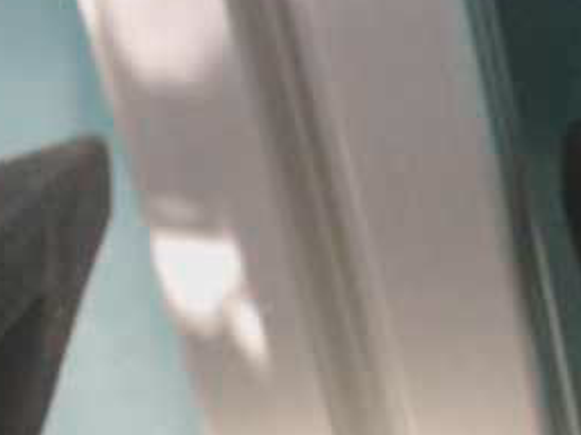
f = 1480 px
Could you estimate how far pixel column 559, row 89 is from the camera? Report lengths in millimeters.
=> 163mm
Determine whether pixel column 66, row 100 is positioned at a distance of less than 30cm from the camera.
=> yep
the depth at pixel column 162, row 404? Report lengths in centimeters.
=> 18.8cm
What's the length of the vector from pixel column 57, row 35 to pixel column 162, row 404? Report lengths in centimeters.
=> 5.0cm
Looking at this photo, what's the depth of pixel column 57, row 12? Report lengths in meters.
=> 0.169m
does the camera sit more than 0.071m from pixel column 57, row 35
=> yep
